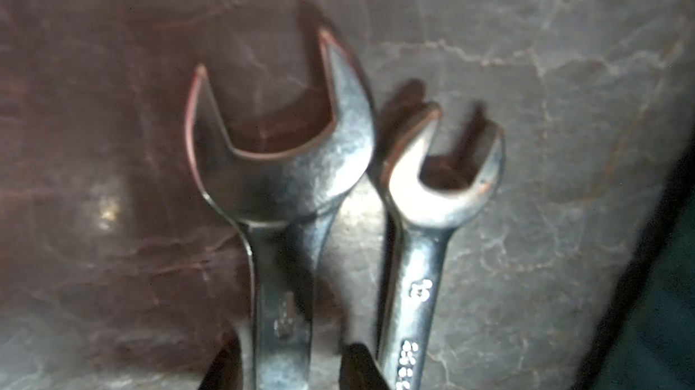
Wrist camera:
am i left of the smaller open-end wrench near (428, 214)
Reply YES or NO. YES
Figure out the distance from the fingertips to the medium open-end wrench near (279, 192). 4.8 centimeters
